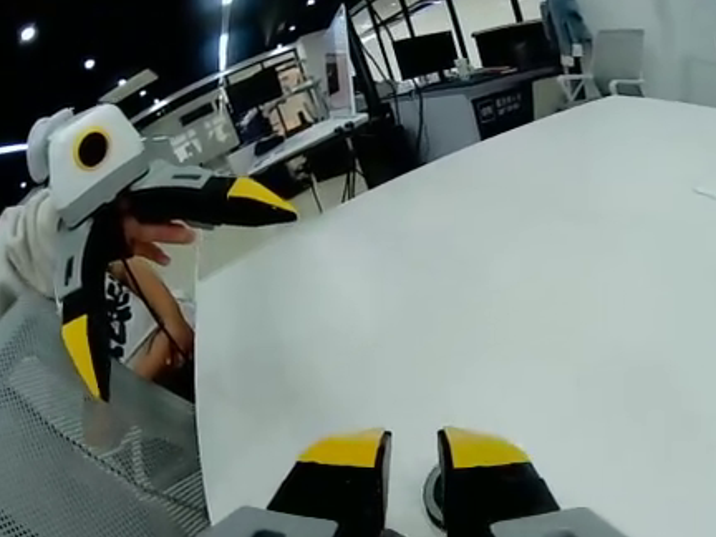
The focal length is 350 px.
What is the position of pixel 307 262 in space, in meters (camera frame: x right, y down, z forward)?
(-0.065, -0.007, 0.450)

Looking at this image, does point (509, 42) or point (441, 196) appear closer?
point (441, 196)

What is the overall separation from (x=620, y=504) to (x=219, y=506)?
0.786ft

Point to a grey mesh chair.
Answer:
(25,488)

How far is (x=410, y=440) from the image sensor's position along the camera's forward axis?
0.625 feet

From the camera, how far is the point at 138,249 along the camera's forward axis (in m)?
0.260

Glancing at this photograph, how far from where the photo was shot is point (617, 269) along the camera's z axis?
232mm

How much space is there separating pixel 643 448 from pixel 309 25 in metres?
6.110

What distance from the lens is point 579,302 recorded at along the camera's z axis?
0.223 m

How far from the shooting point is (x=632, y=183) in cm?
32.9

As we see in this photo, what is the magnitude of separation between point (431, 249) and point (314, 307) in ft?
0.450

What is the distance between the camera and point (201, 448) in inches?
9.36

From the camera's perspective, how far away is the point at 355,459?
0.276ft

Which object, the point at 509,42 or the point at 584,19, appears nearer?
the point at 584,19

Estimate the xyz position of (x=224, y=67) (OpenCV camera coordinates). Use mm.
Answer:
(-2331, -3293, 4850)

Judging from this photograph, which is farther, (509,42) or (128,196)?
(509,42)

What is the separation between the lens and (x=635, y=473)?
111 millimetres

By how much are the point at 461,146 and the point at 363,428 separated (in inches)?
88.98
